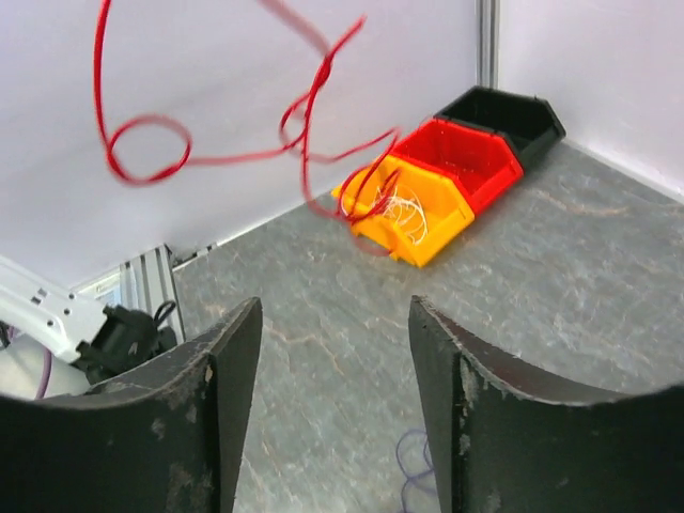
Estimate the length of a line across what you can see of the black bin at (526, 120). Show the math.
True span: about 18.3 cm
Edge pixels: (464, 93), (553, 146)
Apparent span = sqrt((553 - 464)^2 + (146 - 93)^2) = 104 px
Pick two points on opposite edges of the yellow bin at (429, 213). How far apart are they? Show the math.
True span: about 13.1 cm
Edge pixels: (390, 250), (436, 174)
Apparent span = sqrt((436 - 390)^2 + (250 - 174)^2) = 89 px
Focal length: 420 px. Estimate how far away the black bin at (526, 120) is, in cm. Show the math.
Distance from the camera = focal length * true span / apparent span = 420 * 18.3 / 104 = 73.9 cm
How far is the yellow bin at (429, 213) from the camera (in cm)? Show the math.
Distance from the camera = focal length * true span / apparent span = 420 * 13.1 / 89 = 61.8 cm
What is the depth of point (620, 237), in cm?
55.4
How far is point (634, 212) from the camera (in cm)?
57.7
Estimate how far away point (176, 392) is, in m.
0.07
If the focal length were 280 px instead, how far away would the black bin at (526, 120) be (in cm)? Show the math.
Distance from the camera = focal length * true span / apparent span = 280 * 18.3 / 104 = 49.3 cm
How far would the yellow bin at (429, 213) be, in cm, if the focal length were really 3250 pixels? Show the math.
Distance from the camera = focal length * true span / apparent span = 3250 * 13.1 / 89 = 478.4 cm
